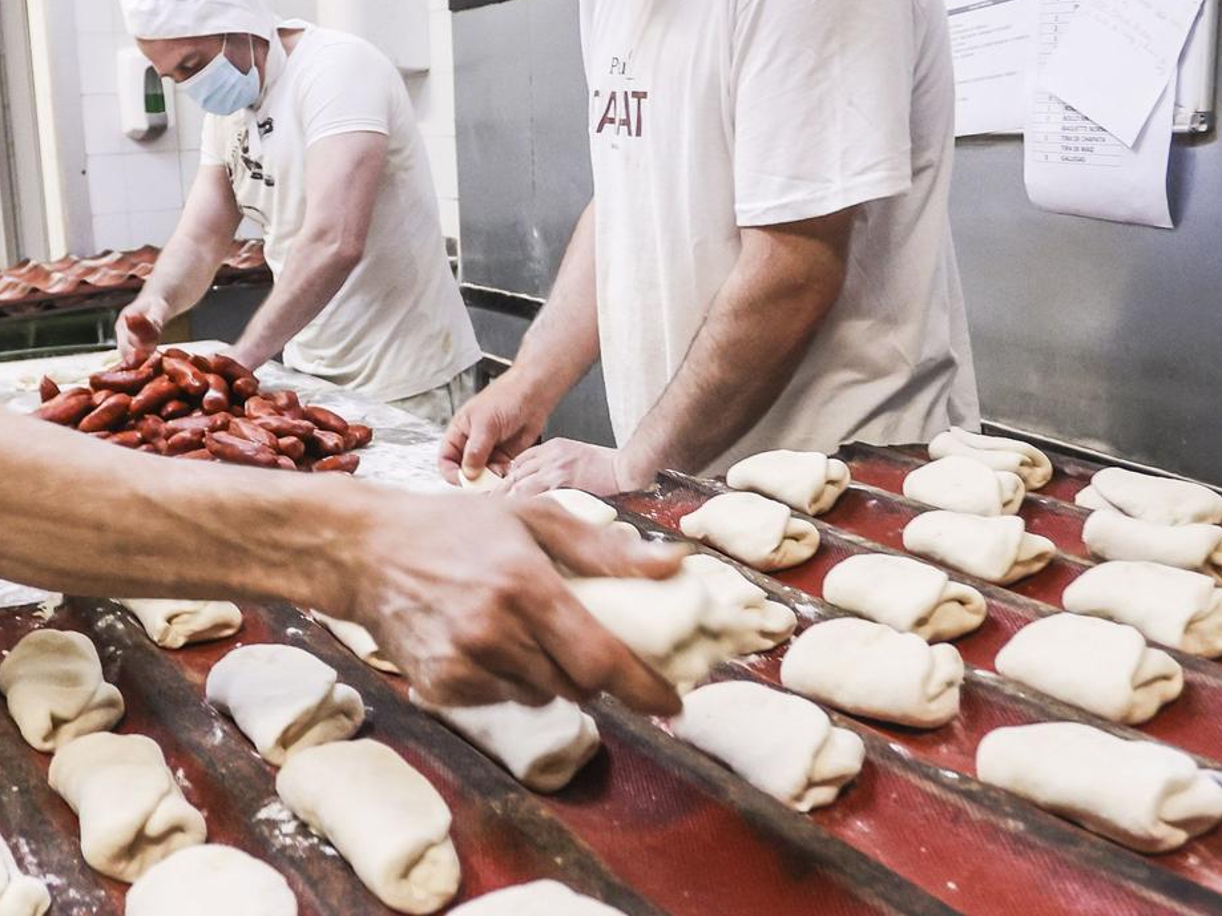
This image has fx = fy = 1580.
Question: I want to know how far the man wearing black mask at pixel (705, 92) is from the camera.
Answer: 1.50 m

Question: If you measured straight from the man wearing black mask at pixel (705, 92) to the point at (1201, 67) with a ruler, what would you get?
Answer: 0.48 m

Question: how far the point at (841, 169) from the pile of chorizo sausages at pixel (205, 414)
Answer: 0.89 m

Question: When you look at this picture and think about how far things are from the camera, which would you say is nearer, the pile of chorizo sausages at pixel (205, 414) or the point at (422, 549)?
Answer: the point at (422, 549)

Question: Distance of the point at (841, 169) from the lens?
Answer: 1.38 m

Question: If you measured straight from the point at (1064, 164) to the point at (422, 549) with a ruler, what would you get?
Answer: 1.15 m

